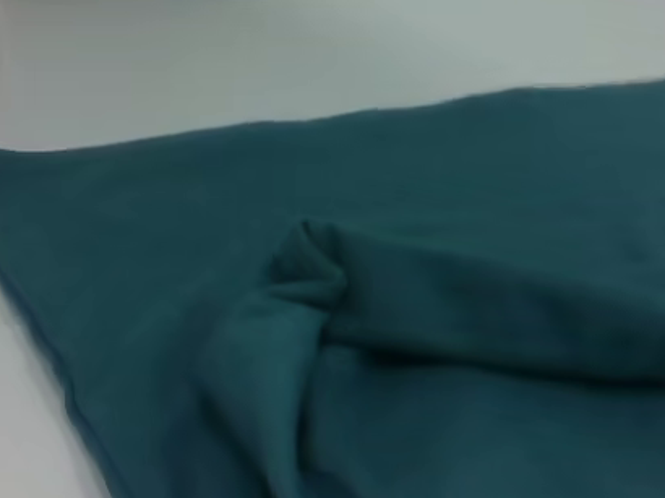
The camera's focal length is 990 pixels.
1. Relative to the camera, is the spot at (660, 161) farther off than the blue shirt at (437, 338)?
Yes
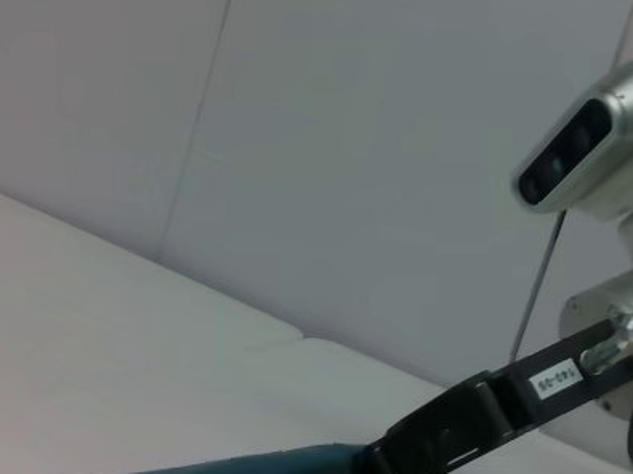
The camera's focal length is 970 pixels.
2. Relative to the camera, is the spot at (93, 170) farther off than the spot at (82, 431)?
Yes
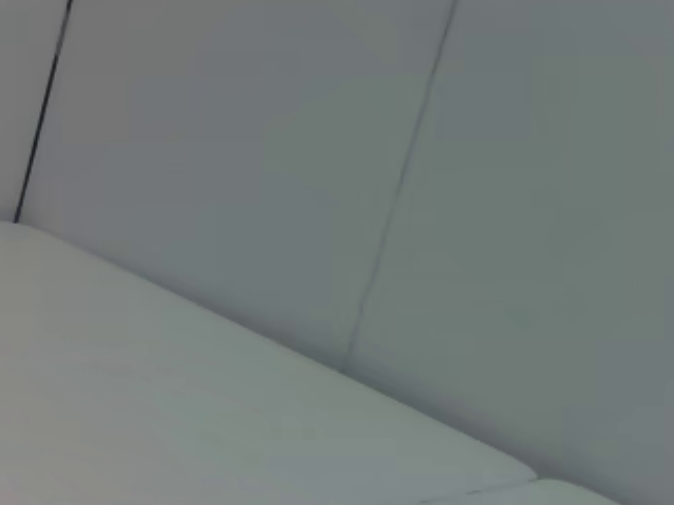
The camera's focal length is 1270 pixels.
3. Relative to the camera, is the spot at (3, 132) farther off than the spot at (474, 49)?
Yes
